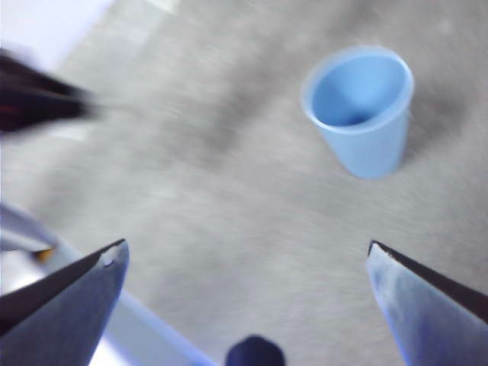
the cup horizontal side vs hand:
right
up-down alignment to the cup, tool frame:
up 2.9 centimeters
depth to the cup:
32.8 centimeters
